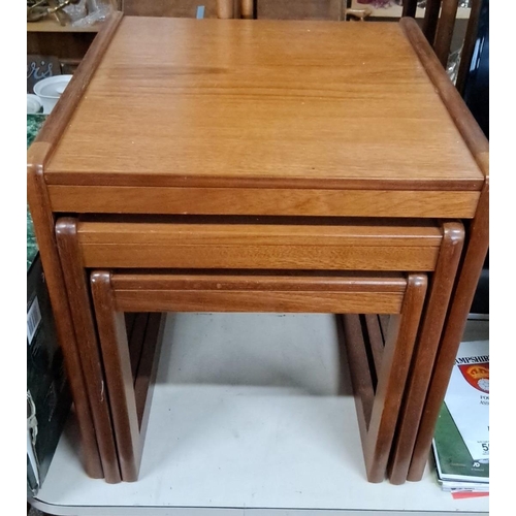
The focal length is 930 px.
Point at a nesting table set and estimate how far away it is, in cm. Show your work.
Pixel: (259, 211)
Edges: (28, 198), (486, 227)
Size in pixels = √((486 − 28)² + (227 − 198)²) = 459 px
Actual size ≈ 49.0 cm
Depth = focal length × actual size ÷ size in pixels = 930 × 49.0 ÷ 459 = 99.3 cm
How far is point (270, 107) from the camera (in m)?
1.032
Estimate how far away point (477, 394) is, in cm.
126.7
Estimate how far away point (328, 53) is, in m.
1.168
